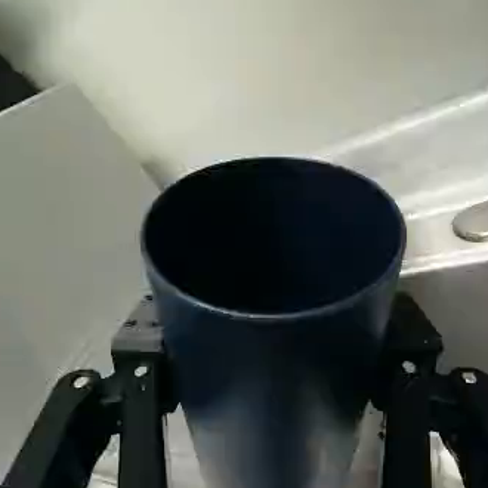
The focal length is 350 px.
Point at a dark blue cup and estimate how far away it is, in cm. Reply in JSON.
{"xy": [274, 253], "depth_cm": 16.9}
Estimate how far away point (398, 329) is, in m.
0.13
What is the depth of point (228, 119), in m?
0.48
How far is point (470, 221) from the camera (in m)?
0.35
